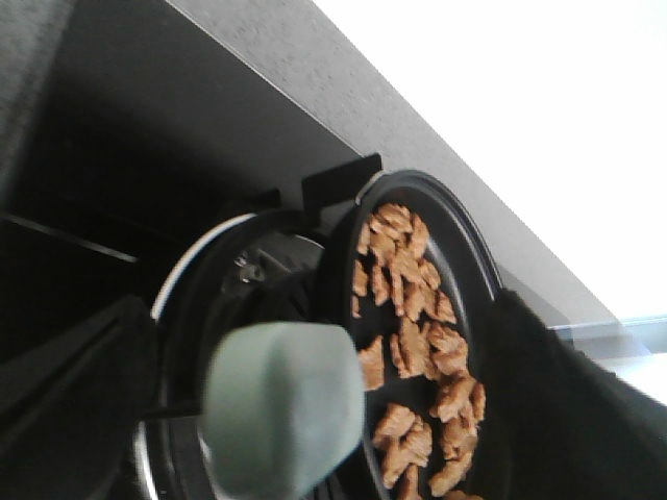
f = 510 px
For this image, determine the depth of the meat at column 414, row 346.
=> I'd estimate 236mm.
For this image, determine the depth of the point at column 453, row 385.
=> I'd estimate 247mm.
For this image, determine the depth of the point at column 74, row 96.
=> I'd estimate 212mm.
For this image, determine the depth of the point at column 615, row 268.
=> I'd estimate 821mm.
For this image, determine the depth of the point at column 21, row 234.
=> I'd estimate 181mm.
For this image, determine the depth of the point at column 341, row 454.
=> I'd estimate 107mm.
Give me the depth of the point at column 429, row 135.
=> Estimated at 510mm.
